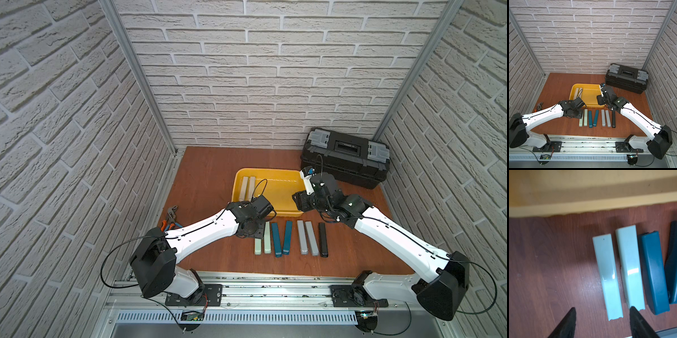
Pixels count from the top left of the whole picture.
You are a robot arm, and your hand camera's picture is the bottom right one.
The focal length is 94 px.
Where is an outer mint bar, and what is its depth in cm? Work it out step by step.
Location: (607, 276)
Edge pixels: (601, 235), (615, 319)
Size in the image = sqrt((615 - 601)^2 + (319 - 235)^2) = 85 px
Real size ≈ 13.3 cm
Distance from the camera = focal length * real size / size in the image = 94 * 13.3 / 85 = 14.7 cm
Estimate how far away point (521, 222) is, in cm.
15.3
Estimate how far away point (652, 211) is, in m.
0.166
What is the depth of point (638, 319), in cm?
7.3
